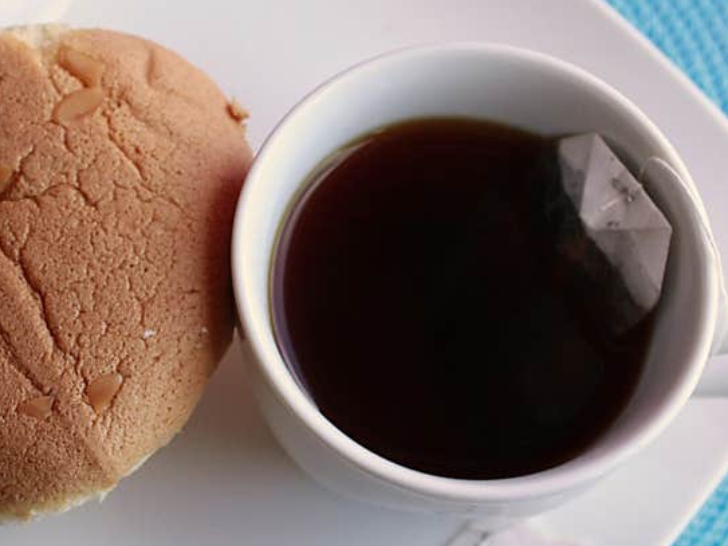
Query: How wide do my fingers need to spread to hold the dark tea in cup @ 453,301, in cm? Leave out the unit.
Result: 7.2
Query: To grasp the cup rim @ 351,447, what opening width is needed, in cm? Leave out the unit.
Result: 8.2
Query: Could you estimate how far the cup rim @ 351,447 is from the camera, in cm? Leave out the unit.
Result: 32.4
